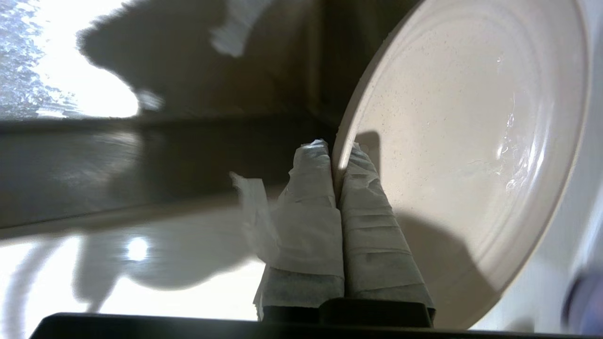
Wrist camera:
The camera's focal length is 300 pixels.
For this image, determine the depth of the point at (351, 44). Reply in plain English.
From where the picture was taken, the point at (351, 44) is about 0.332m away.
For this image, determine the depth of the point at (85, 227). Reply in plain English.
From where the picture was taken, the point at (85, 227) is about 0.149m away.
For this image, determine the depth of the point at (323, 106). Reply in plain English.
From where the picture was taken, the point at (323, 106) is about 0.393m away.
